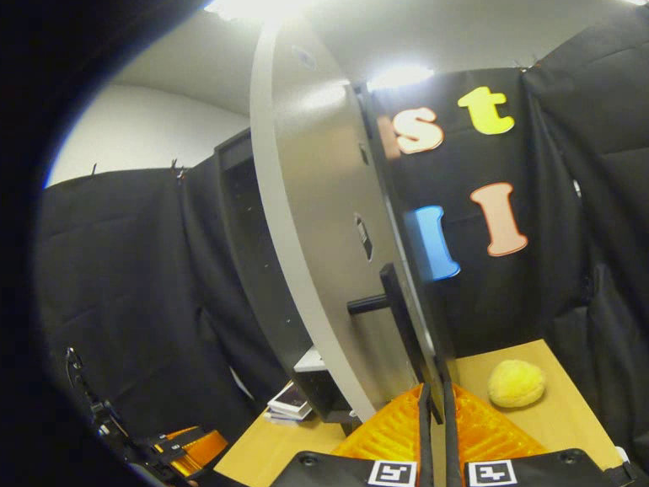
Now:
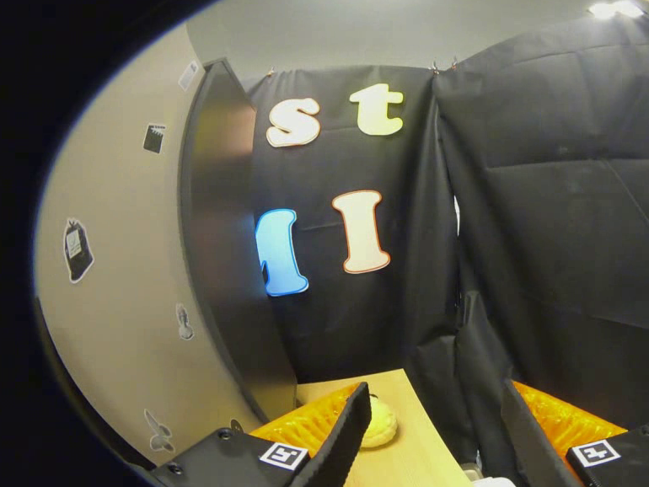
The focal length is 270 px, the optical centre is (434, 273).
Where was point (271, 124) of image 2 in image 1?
[398, 134]
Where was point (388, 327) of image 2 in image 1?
[530, 303]
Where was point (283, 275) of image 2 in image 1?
[439, 262]
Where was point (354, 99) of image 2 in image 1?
[462, 103]
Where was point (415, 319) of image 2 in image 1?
[553, 294]
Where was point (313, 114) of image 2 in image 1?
[432, 121]
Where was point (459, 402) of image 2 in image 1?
[590, 370]
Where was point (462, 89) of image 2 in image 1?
[555, 86]
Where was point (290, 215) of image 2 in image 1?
[437, 210]
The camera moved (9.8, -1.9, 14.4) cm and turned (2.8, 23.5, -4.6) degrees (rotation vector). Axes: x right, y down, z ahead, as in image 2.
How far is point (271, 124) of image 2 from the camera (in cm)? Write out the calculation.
In image 1: (398, 134)
Lens distortion: too large to triangulate
Estimated depth ≈ 63.3 cm
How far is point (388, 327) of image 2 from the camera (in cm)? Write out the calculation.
In image 1: (530, 303)
Lens distortion: too large to triangulate
Estimated depth ≈ 96.7 cm
